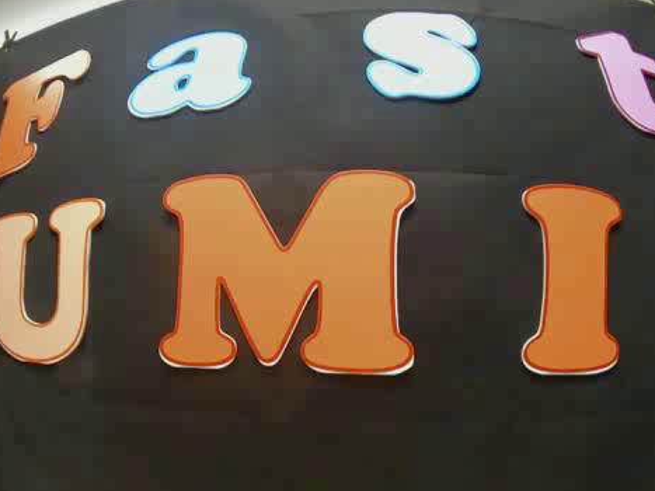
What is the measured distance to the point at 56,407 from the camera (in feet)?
2.130

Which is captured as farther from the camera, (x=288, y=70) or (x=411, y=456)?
(x=288, y=70)

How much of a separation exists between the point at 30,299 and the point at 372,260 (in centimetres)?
63.0

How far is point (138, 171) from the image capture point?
746mm

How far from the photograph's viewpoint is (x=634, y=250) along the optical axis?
1.936 feet

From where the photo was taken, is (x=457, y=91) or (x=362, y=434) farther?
(x=457, y=91)

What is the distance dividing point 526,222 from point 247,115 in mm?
488

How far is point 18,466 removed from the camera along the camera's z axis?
631 millimetres

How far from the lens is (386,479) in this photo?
55.2 centimetres

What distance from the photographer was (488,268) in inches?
24.00

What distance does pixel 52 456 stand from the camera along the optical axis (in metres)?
0.627

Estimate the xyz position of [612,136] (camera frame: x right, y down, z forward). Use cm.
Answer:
(48.4, -24.6, 65.3)

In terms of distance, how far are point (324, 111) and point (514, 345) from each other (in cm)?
50.4

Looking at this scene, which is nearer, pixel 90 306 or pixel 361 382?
pixel 361 382

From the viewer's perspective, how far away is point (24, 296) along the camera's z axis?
0.721 m

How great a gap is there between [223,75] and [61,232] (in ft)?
1.462

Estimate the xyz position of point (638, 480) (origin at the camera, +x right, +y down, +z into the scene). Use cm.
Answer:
(50.4, 37.5, 49.1)

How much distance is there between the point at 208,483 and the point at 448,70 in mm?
873

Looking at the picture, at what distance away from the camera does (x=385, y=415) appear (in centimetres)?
57.5

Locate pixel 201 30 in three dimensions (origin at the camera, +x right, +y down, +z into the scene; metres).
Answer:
(-0.257, -0.550, 0.854)

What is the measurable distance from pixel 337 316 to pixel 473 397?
22.9 cm
